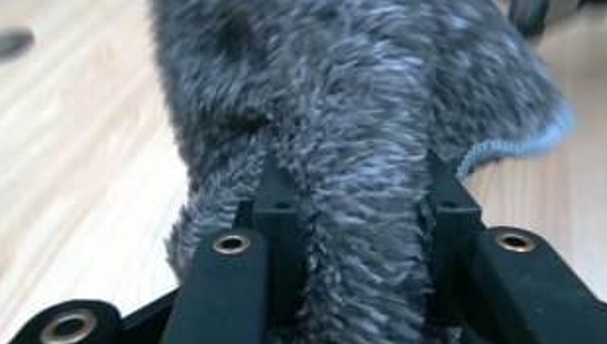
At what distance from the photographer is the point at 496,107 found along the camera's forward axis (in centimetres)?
10.4

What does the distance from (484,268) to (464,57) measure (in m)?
0.05

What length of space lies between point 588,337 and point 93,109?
31.3 cm

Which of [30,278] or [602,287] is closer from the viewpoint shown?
[602,287]

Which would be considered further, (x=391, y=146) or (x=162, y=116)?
(x=162, y=116)

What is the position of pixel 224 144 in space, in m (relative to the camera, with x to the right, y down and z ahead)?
(-0.022, -0.008, 0.122)

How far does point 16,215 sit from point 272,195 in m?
0.22

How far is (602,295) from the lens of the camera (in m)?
0.18

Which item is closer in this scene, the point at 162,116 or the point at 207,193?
the point at 207,193

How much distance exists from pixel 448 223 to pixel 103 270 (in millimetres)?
189

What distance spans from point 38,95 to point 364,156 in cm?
31.2

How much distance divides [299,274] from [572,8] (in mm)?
125

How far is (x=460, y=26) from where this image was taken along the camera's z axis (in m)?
0.10

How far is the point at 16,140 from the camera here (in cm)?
28.3

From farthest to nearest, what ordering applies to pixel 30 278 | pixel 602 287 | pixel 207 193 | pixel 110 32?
pixel 110 32, pixel 30 278, pixel 602 287, pixel 207 193

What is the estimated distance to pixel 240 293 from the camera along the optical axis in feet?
0.21

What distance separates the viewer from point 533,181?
23.0 cm

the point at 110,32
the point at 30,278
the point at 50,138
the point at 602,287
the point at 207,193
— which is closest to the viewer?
the point at 207,193

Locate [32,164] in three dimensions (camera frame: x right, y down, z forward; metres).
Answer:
(-0.168, -0.005, 0.268)

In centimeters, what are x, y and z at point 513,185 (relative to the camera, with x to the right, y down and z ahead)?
(11.5, 0.8, 22.9)

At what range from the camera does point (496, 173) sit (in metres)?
0.24

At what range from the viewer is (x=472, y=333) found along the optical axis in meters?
0.07

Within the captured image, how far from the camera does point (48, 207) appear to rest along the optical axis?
243mm
